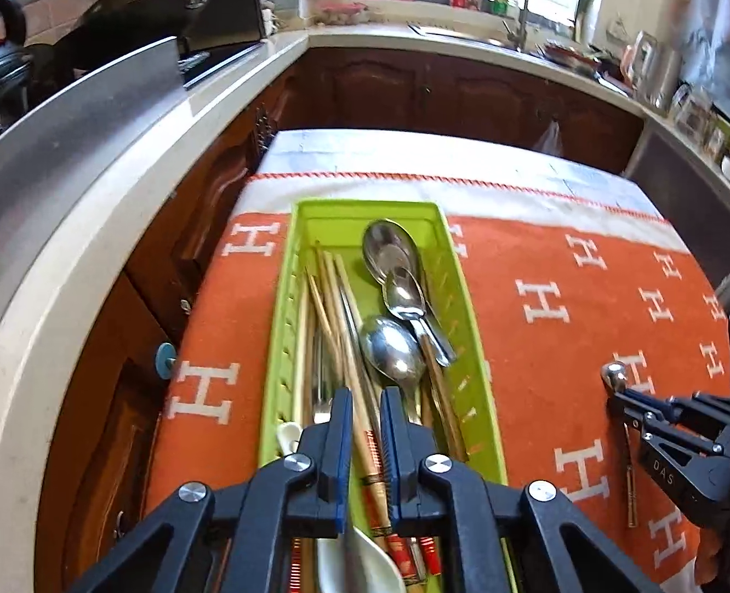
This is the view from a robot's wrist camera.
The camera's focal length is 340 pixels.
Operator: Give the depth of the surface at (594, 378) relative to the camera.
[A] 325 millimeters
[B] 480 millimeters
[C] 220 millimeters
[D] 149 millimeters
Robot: C
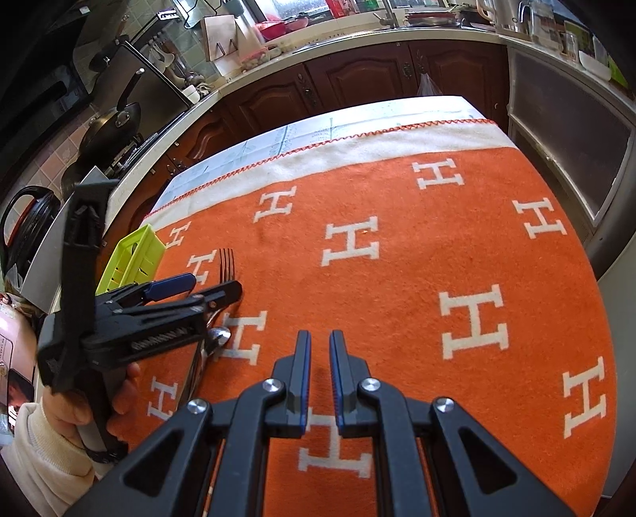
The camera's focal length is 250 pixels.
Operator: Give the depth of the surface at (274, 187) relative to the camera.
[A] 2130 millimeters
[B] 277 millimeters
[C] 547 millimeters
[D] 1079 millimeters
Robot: B
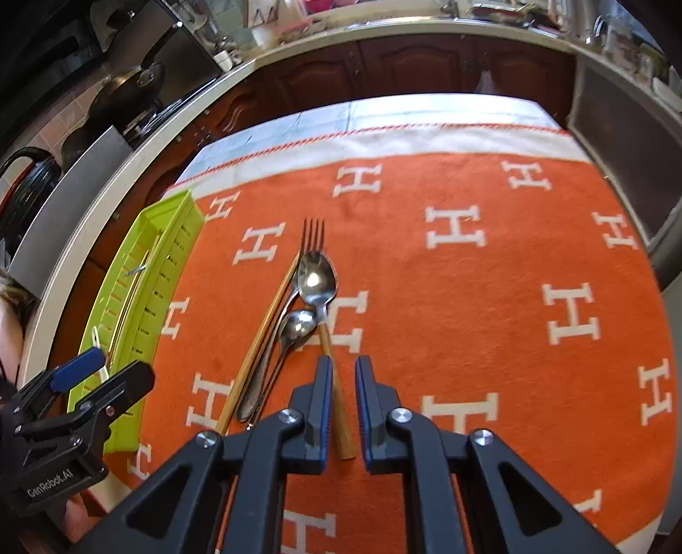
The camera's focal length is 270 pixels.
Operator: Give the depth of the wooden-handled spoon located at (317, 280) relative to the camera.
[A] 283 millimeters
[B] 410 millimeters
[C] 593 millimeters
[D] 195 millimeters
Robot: D
